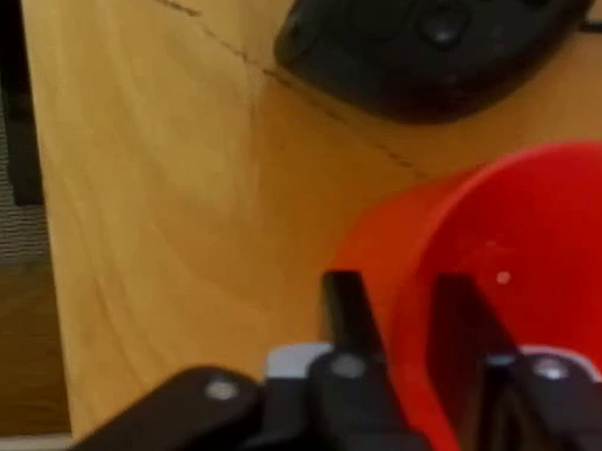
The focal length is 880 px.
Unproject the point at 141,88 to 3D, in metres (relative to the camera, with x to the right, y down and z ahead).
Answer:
(-0.049, -0.042, 0.265)

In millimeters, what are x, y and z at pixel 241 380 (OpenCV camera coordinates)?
(-8, 22, 122)

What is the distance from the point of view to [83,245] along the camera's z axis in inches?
10.65

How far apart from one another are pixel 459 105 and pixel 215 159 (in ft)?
0.25

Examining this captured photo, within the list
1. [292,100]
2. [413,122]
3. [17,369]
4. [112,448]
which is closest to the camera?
[112,448]

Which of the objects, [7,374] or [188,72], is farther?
[7,374]

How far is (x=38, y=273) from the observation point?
1.13 m

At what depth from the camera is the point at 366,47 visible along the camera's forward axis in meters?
0.22

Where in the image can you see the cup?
[599, 249]

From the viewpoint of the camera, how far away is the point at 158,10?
26.2 cm

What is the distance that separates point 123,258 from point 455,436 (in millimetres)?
146

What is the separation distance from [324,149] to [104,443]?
16.9cm

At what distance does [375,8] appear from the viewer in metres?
0.22

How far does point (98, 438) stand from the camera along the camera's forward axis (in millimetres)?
107

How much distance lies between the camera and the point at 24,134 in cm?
95.6

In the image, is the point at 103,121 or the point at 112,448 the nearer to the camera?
the point at 112,448

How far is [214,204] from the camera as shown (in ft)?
0.88

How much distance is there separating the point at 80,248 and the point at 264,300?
0.197ft
